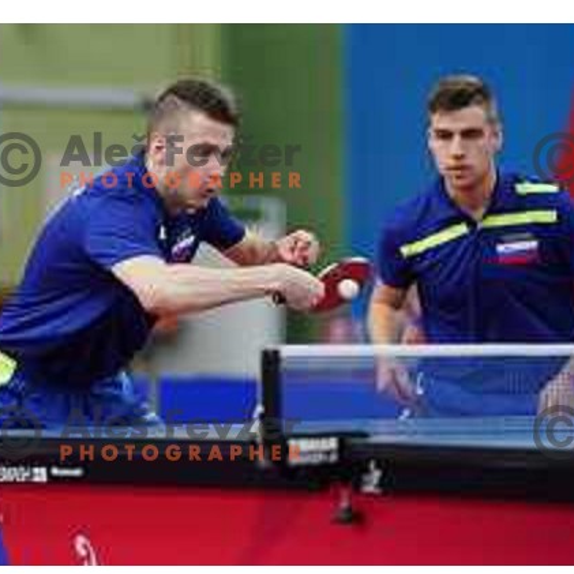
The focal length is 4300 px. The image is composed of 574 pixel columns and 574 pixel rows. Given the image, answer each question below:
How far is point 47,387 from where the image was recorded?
10835 millimetres

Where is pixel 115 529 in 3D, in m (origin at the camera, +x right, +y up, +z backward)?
(-0.39, -0.55, -9.73)

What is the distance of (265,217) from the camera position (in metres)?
14.3

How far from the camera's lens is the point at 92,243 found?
10.5m

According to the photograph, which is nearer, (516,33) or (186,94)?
(186,94)

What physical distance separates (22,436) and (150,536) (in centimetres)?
39

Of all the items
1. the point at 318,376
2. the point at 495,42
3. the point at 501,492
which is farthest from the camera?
the point at 495,42

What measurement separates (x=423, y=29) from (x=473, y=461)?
4.66m

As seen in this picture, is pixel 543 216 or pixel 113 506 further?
pixel 543 216

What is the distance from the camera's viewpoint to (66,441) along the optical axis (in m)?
9.70

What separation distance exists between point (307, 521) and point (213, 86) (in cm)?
264

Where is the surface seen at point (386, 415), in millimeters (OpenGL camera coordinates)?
(239, -307, -10320)

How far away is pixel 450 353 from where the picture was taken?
30.5ft

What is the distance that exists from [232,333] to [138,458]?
7.00 m

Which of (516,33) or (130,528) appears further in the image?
(516,33)

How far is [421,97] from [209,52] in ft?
8.20

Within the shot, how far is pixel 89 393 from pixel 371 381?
0.73 metres

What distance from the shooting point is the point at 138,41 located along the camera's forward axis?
17.5m

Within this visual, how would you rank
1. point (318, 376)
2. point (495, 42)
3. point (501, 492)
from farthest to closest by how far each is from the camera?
point (495, 42) → point (318, 376) → point (501, 492)

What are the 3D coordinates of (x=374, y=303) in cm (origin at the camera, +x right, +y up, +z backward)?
(24, -5, -1203)

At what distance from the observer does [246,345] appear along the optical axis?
53.3 ft

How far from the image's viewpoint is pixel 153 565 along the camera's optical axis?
31.9ft

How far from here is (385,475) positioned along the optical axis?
8.98 metres
